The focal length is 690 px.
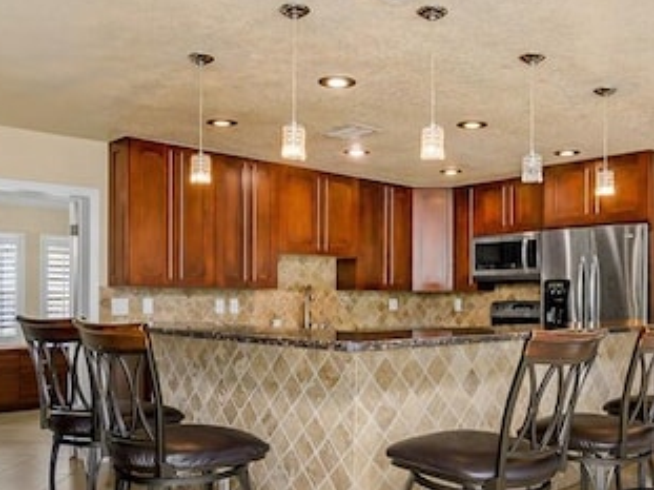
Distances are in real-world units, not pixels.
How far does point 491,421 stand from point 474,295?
4048 millimetres

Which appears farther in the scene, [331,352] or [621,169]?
[621,169]

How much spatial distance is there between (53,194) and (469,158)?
3.14 metres

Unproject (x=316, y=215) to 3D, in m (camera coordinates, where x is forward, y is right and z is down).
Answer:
(6.11, -0.08, -0.25)

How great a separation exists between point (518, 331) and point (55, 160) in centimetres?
363

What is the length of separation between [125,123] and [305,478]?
2.88m

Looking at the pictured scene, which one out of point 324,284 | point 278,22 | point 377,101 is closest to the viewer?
point 278,22

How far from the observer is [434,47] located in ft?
10.3

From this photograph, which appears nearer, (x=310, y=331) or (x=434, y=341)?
(x=434, y=341)

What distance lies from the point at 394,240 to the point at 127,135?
9.11 feet

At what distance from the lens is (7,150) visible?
4.88 metres

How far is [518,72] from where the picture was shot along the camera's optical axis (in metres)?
3.45

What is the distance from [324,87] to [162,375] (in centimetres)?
177

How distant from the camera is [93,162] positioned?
5.25 meters

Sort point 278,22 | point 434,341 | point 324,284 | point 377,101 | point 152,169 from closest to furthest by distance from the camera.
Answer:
point 434,341 < point 278,22 < point 377,101 < point 152,169 < point 324,284

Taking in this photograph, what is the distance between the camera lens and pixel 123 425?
2.29 m

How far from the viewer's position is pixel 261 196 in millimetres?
5768

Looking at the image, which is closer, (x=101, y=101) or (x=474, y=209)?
(x=101, y=101)

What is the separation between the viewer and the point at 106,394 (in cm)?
232

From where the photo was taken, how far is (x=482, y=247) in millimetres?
6560

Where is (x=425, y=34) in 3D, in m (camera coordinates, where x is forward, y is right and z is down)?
(3.00, 0.43, -0.89)

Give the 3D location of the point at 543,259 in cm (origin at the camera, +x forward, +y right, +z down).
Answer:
(593, 190, 13)

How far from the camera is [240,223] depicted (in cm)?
561
